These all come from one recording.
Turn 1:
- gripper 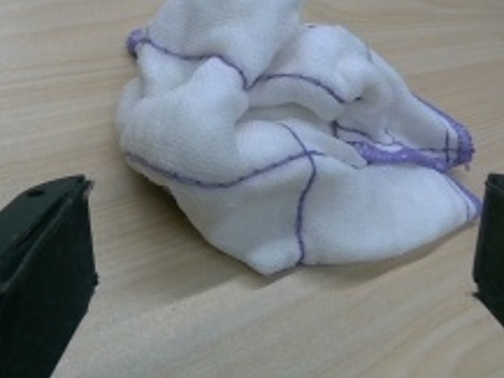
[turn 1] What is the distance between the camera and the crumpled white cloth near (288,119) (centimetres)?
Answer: 16.3 cm
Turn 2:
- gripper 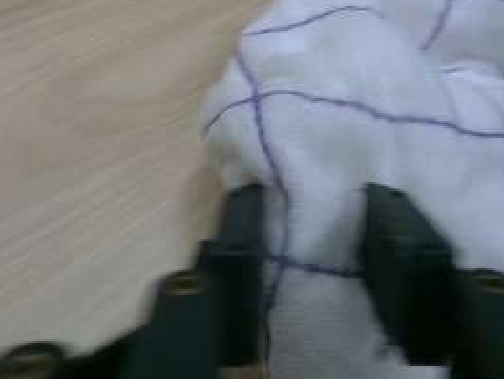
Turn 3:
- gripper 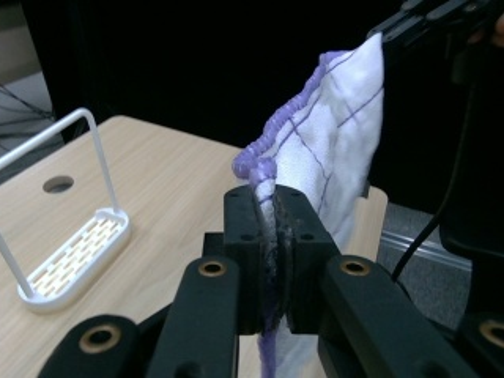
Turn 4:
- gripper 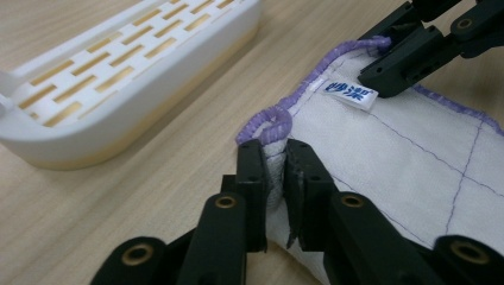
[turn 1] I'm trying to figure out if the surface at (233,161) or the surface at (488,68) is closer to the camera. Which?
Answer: The surface at (233,161)
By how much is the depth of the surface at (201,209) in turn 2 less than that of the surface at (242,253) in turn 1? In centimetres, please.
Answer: 2.6 cm
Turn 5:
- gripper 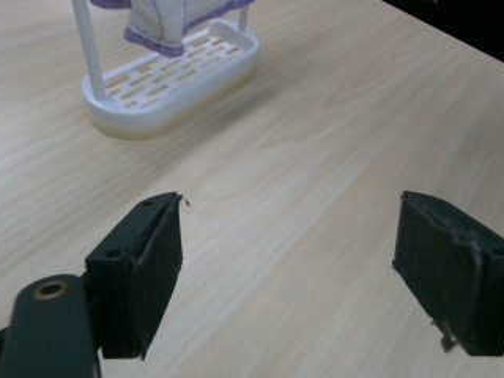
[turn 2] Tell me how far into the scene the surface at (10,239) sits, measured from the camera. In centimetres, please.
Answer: 11.6 cm
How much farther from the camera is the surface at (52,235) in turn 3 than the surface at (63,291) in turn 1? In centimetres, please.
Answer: 39.3 cm
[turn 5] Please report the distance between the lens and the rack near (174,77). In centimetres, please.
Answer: 28.4 cm
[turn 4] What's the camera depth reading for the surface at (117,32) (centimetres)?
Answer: 14.9 cm
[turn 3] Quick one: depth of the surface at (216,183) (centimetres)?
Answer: 59.4 cm
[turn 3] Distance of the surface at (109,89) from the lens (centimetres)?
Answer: 149.5 cm
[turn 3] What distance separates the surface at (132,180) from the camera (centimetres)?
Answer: 58.7 cm
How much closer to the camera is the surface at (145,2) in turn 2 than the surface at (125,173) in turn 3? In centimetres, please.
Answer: 41.5 cm
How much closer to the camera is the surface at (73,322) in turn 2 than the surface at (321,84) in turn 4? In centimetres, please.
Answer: 2.8 cm
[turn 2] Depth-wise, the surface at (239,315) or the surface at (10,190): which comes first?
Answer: The surface at (239,315)
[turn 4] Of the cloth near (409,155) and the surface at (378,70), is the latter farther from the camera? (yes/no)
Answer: Yes
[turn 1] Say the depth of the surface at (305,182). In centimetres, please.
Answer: 15.4 cm
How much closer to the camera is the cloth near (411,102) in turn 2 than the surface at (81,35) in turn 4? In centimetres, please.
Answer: 2.6 cm
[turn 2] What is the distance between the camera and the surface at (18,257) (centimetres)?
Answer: 11.4 cm
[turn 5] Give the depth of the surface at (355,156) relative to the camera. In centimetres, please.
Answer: 27.9 cm
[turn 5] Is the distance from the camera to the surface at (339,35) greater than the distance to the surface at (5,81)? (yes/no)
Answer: Yes
